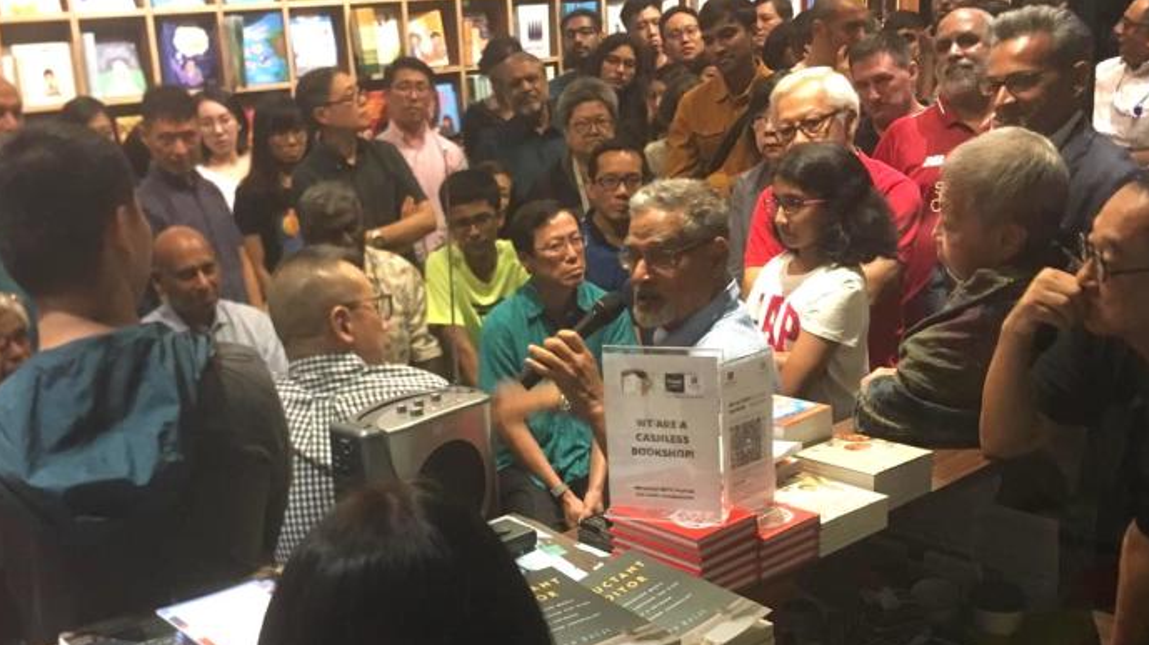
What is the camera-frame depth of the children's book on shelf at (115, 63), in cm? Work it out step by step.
Opposite edges: (115, 38), (115, 101)
True size across the view ≈ 22.1 cm
Size in pixels = 101 − 38 = 63 px
Focal length ≈ 1240 px
Depth = focal length × true size ÷ size in pixels = 1240 × 22.1 ÷ 63 = 435.0 cm
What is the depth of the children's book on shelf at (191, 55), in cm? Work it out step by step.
Opposite edges: (188, 20), (189, 89)
True size across the view ≈ 23.6 cm
Size in pixels = √((189 − 188)² + (89 − 20)²) = 69 px
Depth = focal length × true size ÷ size in pixels = 1240 × 23.6 ÷ 69 = 424.1 cm
